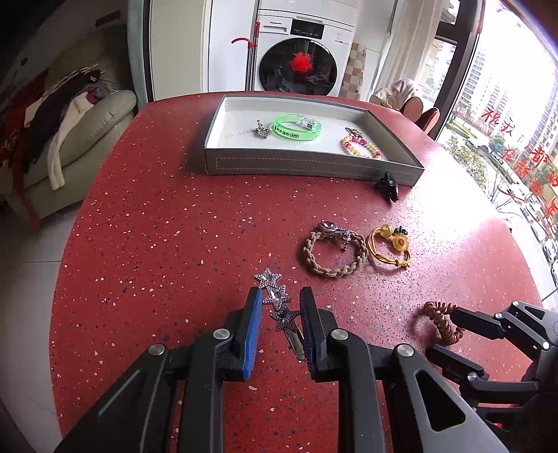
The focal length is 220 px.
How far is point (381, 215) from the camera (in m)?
0.22
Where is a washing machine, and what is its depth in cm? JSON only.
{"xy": [305, 55], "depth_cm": 93.2}
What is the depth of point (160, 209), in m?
0.19
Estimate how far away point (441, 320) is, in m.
0.14
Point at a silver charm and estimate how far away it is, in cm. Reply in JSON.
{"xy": [334, 231], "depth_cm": 18.4}
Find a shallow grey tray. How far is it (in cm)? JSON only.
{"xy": [235, 150], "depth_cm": 20.2}
